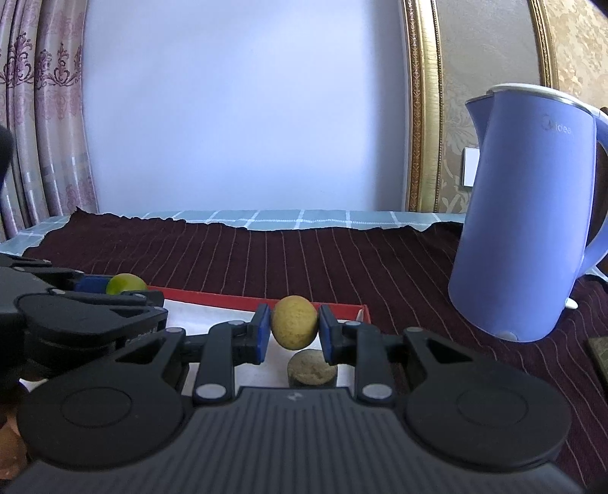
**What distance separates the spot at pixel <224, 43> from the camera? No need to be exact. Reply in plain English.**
Approximately 26 in.

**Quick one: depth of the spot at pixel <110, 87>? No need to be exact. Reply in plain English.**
I'd say 31 in.

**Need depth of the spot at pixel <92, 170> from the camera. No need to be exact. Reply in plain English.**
Roughly 37 in.

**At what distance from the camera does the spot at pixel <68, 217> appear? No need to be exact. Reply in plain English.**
Looks like 25 in.

